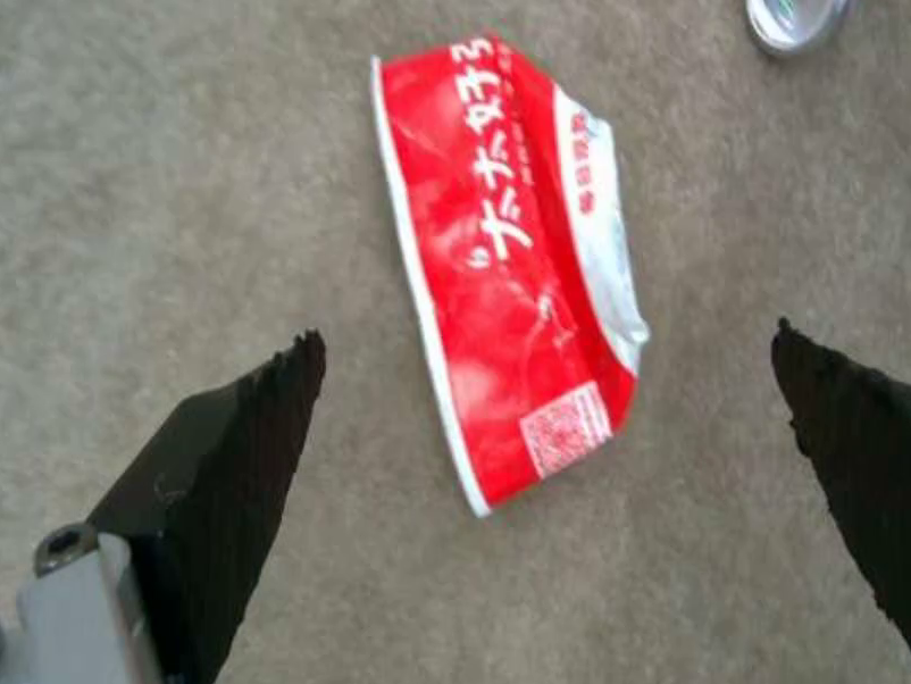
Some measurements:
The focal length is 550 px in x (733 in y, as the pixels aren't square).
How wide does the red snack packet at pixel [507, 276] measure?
About 9.3 cm
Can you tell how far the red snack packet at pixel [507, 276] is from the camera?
About 23.9 cm
